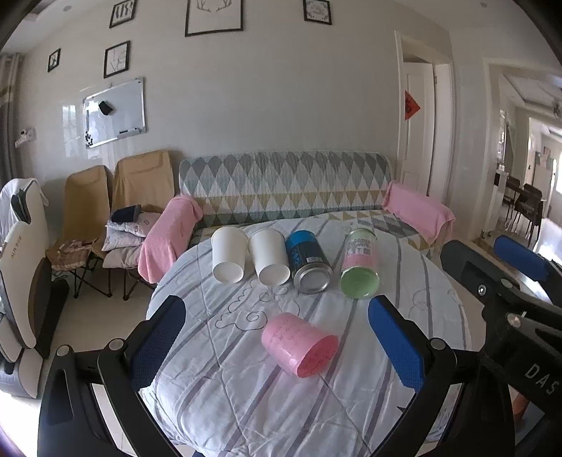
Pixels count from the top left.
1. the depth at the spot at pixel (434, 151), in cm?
The distance between the lens and the spot at pixel (434, 151) is 207.9 centimetres.
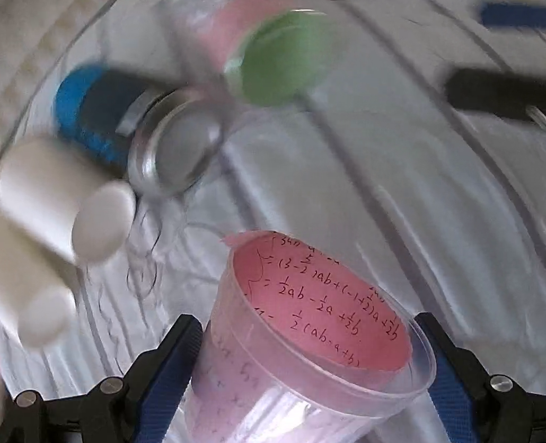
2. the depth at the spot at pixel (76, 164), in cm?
The distance between the lens and the spot at pixel (76, 164) is 16.6 centimetres.
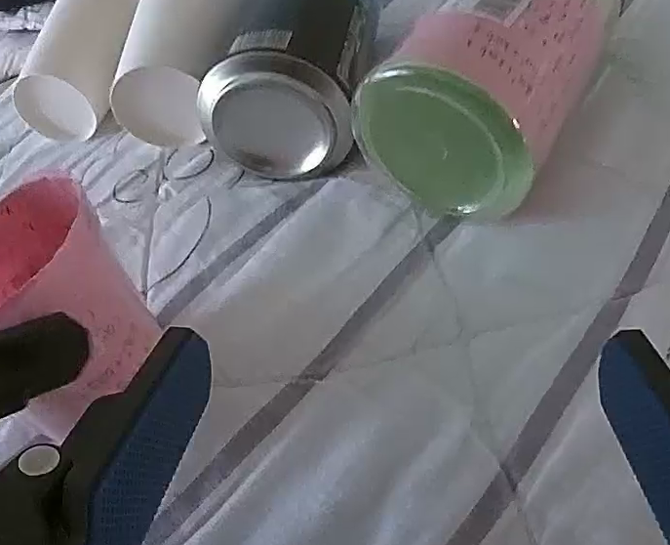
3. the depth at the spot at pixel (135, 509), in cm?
The distance between the lens and the spot at pixel (135, 509) is 8.3 centimetres.
